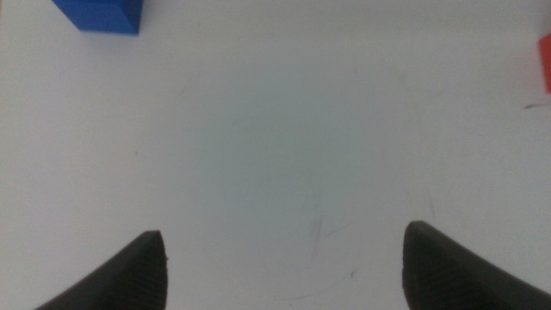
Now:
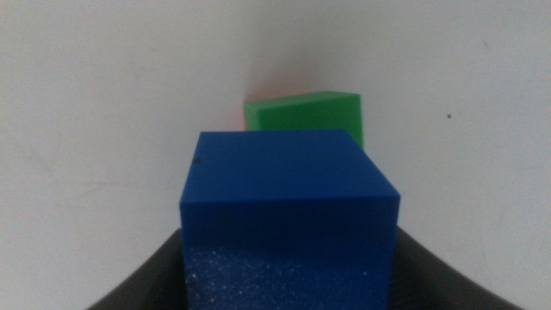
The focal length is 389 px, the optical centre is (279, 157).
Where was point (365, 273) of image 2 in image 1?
moved
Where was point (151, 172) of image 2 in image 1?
[483, 79]
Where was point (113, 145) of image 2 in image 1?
[456, 57]
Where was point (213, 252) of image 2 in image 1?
moved
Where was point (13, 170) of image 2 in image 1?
[387, 70]
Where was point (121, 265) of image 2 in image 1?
[460, 152]
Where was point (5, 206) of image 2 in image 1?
[378, 95]
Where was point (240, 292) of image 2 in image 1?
out of view
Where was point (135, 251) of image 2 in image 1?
[471, 142]
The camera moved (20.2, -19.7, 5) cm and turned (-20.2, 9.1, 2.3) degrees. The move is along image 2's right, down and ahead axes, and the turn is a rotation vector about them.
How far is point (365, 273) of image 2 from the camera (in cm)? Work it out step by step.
In image 1: it moved, so can't triangulate
Estimated depth ≈ 10.2 cm
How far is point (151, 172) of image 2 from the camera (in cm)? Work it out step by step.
In image 1: (483, 79)
Lens distortion: small
With the camera's turn undone = (483, 79) rotated by (20.2, -9.1, -2.3) degrees = (426, -78)
Parallax in x = 426 - 151 = 275 px
Pixels from centre = 426 - 279 = 147 px
Depth = (focal length * move right - pixels from centre * move ahead) / parallax = (389 * 20.2 - 147 * 5) / 275 = (7857.8 - 735) / 275 = 7122.8 / 275 = 25.9 cm
